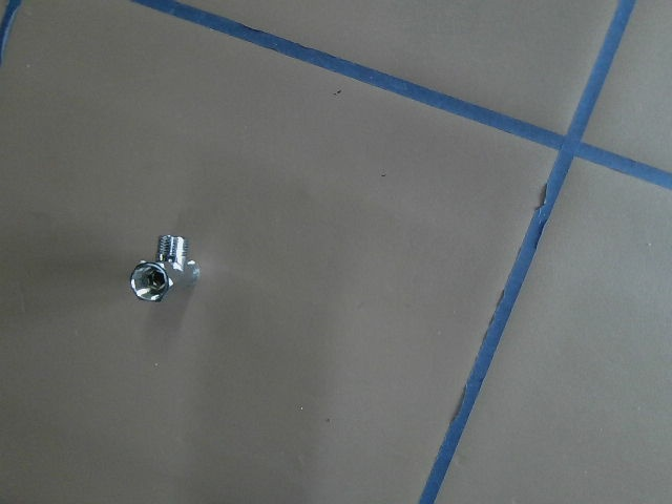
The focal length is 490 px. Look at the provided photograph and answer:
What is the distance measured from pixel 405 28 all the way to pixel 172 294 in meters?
0.246

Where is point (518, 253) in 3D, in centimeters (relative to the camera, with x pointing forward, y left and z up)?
(33.1, -12.3, -0.2)

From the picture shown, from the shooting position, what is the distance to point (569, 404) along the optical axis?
0.334 m

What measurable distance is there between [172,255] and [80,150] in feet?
0.373

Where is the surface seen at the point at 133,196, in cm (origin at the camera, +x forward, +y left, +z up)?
(34.7, 14.6, 3.8)

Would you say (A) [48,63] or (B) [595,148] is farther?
(A) [48,63]

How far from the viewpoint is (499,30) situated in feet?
1.063

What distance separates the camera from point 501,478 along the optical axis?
0.340 metres

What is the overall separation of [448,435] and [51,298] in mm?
303

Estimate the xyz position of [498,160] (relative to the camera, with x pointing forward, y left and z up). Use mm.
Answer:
(328, -109, 61)

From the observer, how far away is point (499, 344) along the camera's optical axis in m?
0.335

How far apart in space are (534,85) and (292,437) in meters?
0.296

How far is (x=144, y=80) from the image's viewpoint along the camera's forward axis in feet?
1.123

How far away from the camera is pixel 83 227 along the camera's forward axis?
35.1 cm

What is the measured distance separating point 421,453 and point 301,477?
0.088m

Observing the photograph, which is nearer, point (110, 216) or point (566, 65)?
point (566, 65)

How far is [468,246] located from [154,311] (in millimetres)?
228

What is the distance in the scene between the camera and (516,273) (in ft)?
1.089

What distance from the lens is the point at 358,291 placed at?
0.340 m

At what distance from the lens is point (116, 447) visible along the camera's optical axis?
35.8 cm
